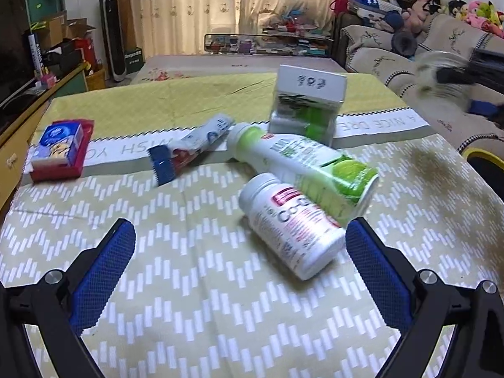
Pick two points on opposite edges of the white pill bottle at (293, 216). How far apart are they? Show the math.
Physical size ≈ 4.6 cm
Edges: (267, 244), (310, 200)
Size in pixels = √((310 − 267)² + (244 − 200)²) = 62 px
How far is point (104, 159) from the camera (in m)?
0.29
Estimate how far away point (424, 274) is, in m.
0.06
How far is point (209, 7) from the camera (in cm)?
246.9
